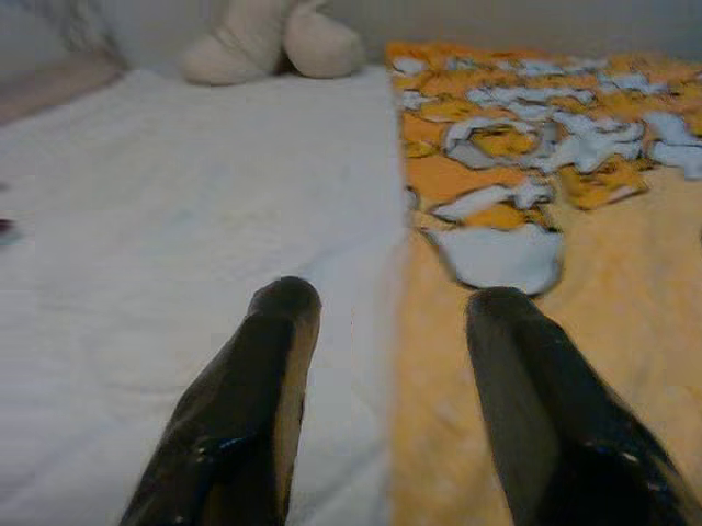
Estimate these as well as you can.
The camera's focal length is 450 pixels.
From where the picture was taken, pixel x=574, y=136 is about 63.3 centimetres away.
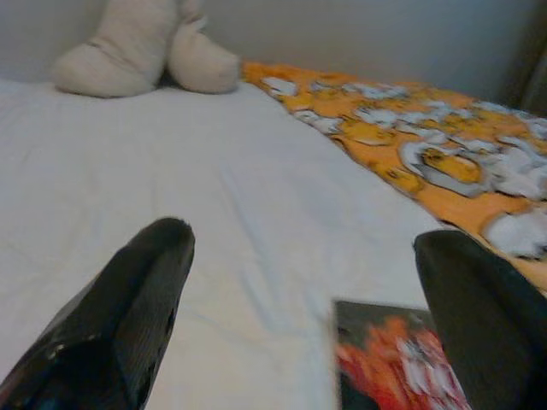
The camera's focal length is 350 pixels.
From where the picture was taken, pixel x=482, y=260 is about 7.7 centimetres away.
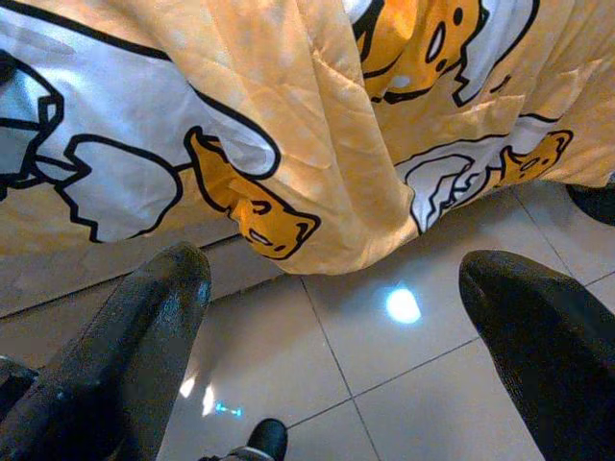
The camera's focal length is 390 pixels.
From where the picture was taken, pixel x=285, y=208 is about 33.3 centimetres away.
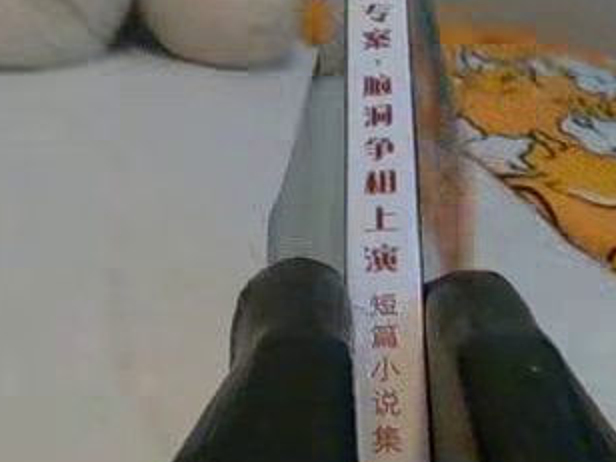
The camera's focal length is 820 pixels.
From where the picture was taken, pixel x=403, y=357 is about 9.2 centimetres away.
